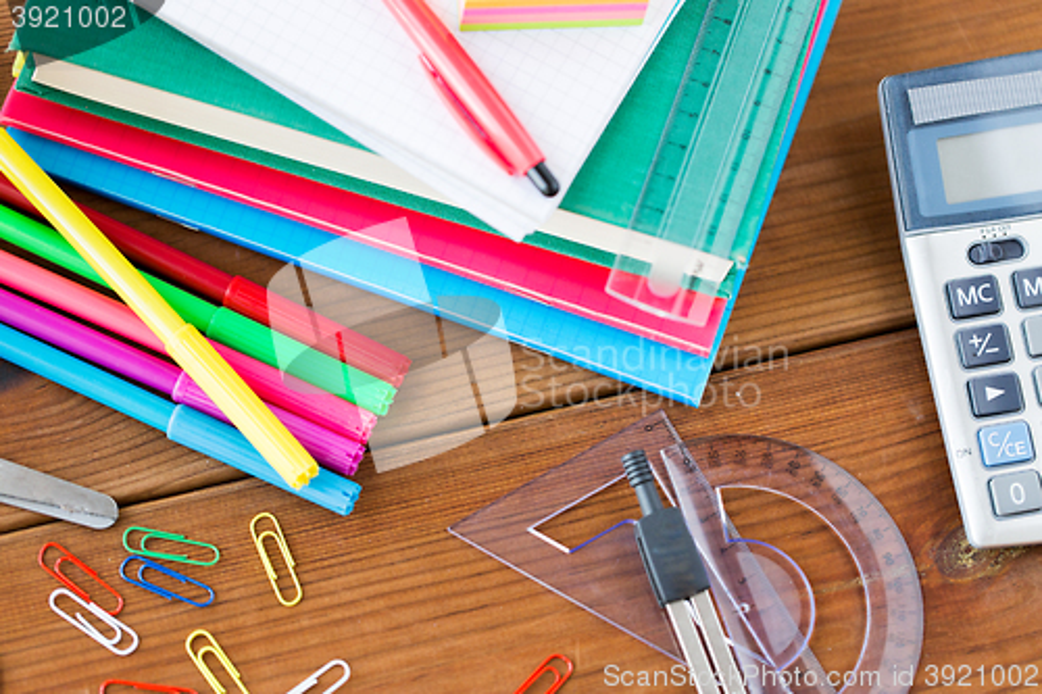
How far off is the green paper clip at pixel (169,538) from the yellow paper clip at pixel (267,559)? about 2.8 cm
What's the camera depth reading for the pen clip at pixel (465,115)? about 23.8 cm
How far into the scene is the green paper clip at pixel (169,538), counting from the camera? about 27.3 cm
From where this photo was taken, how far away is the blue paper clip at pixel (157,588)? about 26.9 cm
